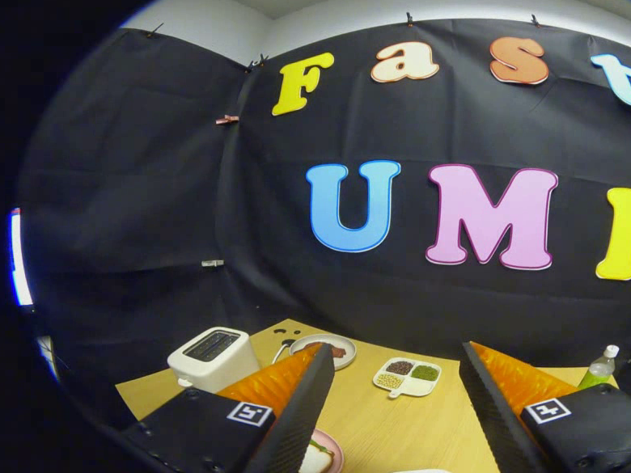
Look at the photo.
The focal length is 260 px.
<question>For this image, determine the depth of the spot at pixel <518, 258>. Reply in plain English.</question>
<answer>52.0 cm, roughly.</answer>
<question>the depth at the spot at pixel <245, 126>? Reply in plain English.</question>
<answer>115.6 cm from the camera.</answer>
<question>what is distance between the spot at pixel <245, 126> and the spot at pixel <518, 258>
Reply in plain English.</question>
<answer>They're about 126.5 cm apart.</answer>
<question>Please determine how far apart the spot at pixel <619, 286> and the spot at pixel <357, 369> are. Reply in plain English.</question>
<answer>I get 78.8 cm.</answer>
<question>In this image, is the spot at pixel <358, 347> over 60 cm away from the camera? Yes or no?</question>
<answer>Yes.</answer>
